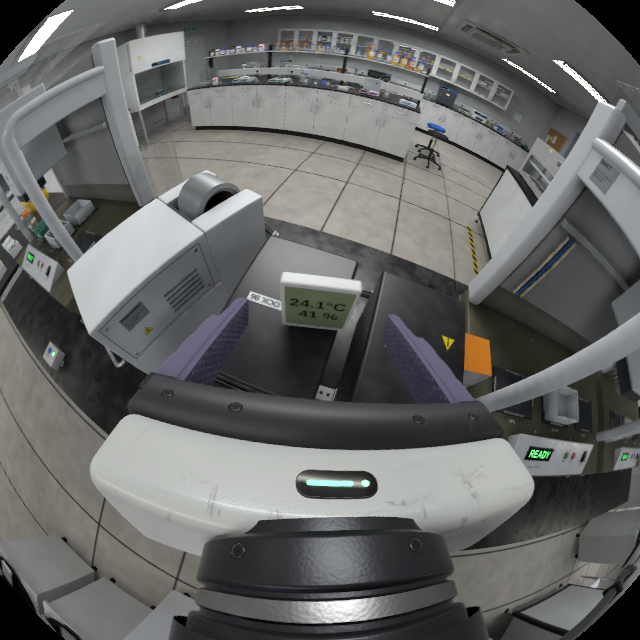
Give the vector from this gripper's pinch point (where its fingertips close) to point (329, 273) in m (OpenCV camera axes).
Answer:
(0.017, -0.071, 0.169)

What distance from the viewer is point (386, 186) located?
244.0 cm

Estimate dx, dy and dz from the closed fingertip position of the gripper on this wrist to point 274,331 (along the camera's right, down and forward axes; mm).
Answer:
(-58, 16, 113)

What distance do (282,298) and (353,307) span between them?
0.263 feet

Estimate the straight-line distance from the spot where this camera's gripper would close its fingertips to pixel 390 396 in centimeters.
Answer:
16.1

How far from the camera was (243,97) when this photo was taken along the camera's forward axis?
2447 millimetres

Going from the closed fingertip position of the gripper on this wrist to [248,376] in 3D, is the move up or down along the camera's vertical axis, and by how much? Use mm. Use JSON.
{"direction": "down", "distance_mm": 70}

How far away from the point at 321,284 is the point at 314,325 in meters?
0.085

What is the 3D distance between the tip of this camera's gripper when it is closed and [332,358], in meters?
0.333

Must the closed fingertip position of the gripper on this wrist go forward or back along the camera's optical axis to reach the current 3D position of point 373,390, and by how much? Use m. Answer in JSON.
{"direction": "forward", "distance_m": 0.089}

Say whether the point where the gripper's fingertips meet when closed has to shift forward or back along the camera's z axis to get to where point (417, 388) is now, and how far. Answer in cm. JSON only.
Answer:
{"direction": "back", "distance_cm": 7.4}

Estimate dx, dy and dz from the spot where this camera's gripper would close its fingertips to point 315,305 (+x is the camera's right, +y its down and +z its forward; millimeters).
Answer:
(-3, -16, 69)

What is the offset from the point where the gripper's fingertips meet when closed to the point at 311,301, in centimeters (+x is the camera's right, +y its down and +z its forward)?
(-0.7, -2.0, 6.2)

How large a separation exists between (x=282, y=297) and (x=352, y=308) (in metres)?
0.079

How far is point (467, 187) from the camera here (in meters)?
2.884

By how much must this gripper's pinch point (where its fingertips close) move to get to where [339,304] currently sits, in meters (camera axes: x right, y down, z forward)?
(0.024, -0.016, 0.063)

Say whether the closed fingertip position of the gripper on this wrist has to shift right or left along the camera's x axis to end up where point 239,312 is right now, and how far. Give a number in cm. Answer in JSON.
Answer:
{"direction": "left", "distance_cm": 5.7}

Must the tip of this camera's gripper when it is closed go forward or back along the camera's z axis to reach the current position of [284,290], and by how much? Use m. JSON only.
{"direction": "forward", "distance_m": 0.047}

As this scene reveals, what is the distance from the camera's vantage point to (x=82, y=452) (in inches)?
35.08

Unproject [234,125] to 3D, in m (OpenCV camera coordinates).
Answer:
(-1.360, -3.093, 2.897)
